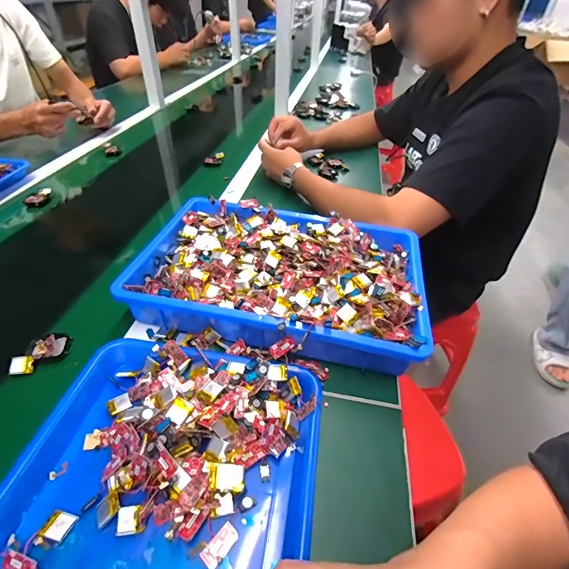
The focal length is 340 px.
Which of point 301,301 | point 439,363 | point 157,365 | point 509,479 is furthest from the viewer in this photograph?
point 439,363

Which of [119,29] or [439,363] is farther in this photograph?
[119,29]

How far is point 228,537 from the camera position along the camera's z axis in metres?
0.27

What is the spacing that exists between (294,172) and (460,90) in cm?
35.6

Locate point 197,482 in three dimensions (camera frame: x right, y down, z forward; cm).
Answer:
(-7.4, 17.0, 29.3)

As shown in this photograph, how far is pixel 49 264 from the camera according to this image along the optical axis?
98.7 centimetres

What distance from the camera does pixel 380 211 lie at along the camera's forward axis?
563mm

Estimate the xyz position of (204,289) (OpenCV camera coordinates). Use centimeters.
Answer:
(-10.2, 0.6, 43.3)

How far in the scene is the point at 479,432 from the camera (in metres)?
1.34

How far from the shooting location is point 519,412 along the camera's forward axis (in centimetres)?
133.8

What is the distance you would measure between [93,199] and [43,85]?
2.165 ft

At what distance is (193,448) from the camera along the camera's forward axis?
315 mm

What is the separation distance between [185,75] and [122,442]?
1695mm

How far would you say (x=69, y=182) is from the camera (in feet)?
2.90

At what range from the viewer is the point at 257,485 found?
12.02 inches

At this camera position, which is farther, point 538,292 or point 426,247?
point 538,292

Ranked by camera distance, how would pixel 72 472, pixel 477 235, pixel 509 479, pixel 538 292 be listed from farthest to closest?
1. pixel 538 292
2. pixel 477 235
3. pixel 72 472
4. pixel 509 479

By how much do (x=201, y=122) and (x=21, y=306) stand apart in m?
1.70

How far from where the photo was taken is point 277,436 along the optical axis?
32.5cm

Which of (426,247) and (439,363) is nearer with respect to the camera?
(426,247)

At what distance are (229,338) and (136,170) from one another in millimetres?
1523

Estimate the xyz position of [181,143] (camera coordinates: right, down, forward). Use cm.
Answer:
(-61.6, -84.1, 204.0)

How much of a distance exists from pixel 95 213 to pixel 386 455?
1.76m
